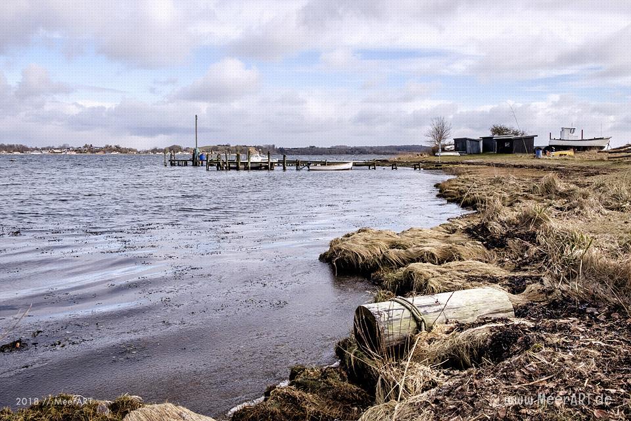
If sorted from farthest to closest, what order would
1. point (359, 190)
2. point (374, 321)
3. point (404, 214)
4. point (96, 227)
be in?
point (359, 190) > point (404, 214) > point (96, 227) > point (374, 321)

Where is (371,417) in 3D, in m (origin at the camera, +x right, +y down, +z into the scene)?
(0.41, 1.52, 3.45)

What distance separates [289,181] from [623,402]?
39786 millimetres

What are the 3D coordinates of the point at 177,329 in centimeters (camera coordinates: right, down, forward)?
(-190, 164, 644)

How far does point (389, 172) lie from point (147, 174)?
29592 mm

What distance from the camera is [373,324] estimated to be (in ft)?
15.3

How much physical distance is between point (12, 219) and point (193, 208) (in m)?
6.92

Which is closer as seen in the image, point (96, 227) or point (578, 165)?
point (96, 227)

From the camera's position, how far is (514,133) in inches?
3029

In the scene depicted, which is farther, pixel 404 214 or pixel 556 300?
pixel 404 214

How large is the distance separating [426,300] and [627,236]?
4.81 m

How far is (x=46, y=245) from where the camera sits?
12.4 meters

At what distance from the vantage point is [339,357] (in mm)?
5371

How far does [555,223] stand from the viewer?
8.80m

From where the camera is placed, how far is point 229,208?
21.2 metres

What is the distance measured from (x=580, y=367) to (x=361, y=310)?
6.55 feet

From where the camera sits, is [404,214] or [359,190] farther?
[359,190]

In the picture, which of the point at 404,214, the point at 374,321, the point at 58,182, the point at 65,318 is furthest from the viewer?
the point at 58,182

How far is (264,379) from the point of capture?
196 inches

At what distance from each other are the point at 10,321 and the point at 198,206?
15.3 metres

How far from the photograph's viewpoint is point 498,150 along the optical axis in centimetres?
7000

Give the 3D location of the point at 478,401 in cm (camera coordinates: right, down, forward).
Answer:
(115, 134, 330)

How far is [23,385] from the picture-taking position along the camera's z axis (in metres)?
4.85
